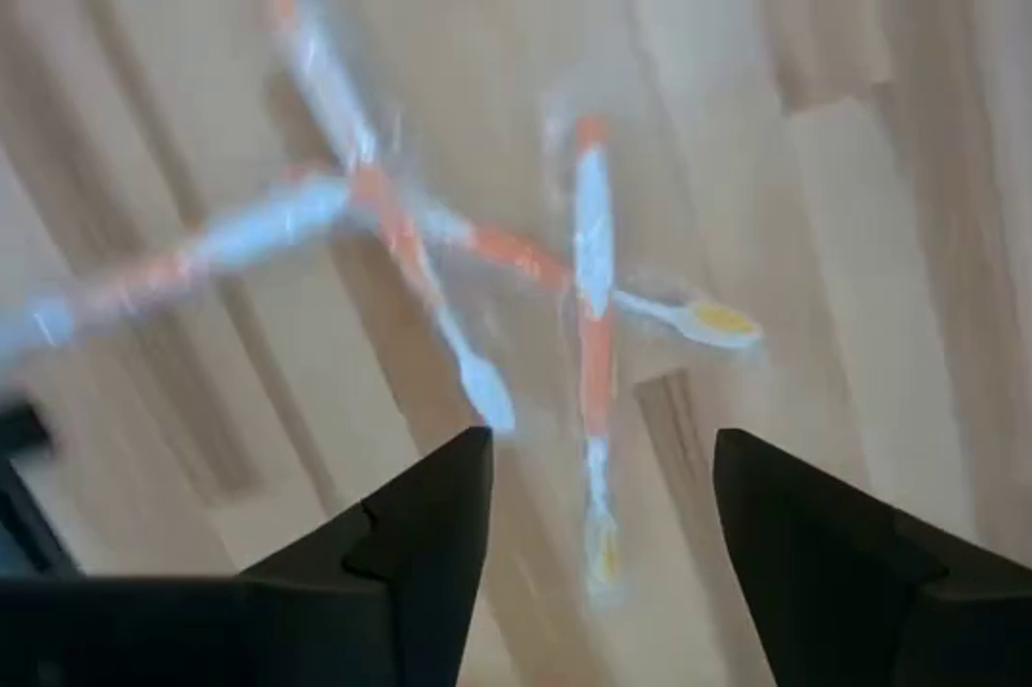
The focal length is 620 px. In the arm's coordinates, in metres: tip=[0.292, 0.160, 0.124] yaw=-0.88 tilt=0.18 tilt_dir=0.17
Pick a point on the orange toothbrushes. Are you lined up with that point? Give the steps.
Orange toothbrushes: pixel (588, 354)
Going straight down, the gripper lands at: (544, 323)
Error right in the image ≈ 0.018 m
Error up in the image ≈ -0.013 m
Image right, in the arm's axes = (cos(yaw), sin(yaw)) = (cos(-0.88), sin(-0.88)) = (0.637, -0.771)
Image up, in the arm's axes = (-sin(yaw), cos(yaw)) = (0.771, 0.637)
Move = error right × image right + error up × image up = 0.018 × (0.637, -0.771) + (-0.013) × (0.771, 0.637) = (0.001, -0.022) m
Goal = tip + move = (0.292, 0.160) + (0.001, -0.022) = (0.293, 0.138) m
Distance to move = √(0.001² + (-0.022)²) = 0.022 m
Lined up (within 0.02 m)? 0.022 ≥ 0.02, so no
